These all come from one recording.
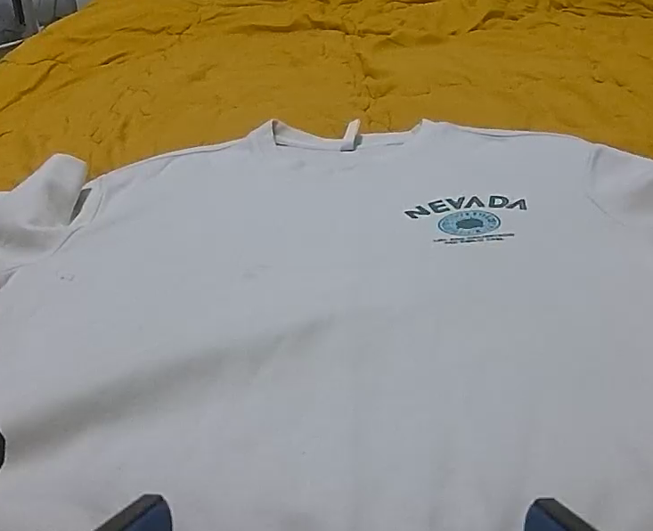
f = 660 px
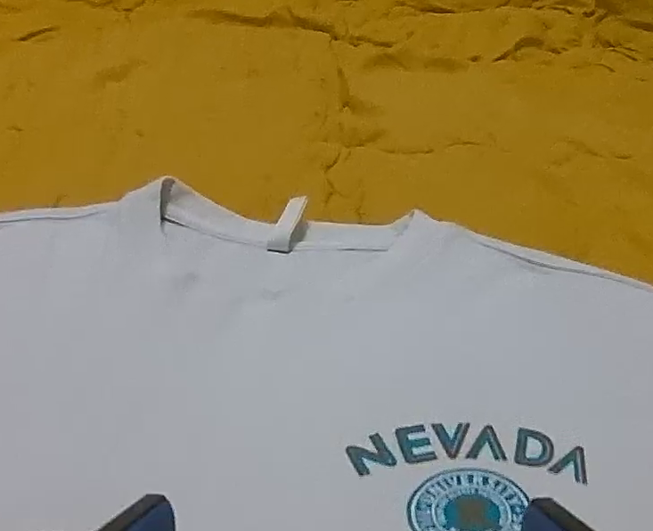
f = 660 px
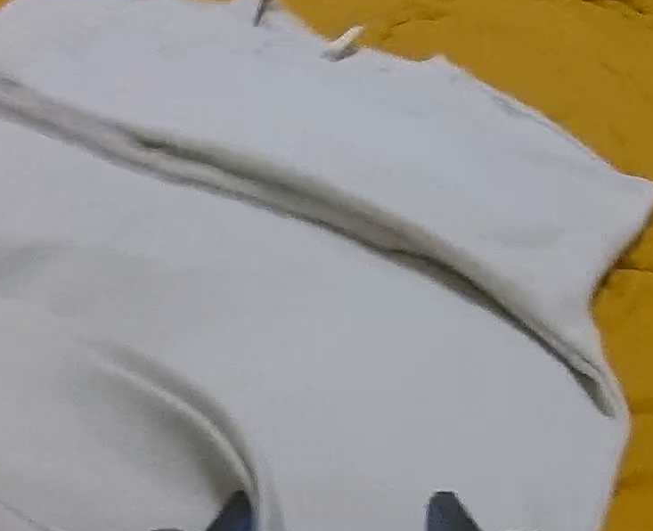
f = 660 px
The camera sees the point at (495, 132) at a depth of 46 centimeters.
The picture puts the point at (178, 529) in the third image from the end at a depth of 26 centimeters.
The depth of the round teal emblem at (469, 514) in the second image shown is 23 centimeters.
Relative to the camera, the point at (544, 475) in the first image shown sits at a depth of 26 centimeters.
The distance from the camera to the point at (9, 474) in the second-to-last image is 23 centimeters.
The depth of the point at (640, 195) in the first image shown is 49 centimeters.
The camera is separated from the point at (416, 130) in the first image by 68 centimeters.
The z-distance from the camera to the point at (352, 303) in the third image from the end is 40 centimeters.
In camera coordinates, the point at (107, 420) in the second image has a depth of 26 centimeters.
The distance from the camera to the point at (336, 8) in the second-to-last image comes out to 104 centimeters.
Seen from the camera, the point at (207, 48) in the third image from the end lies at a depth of 115 centimeters.
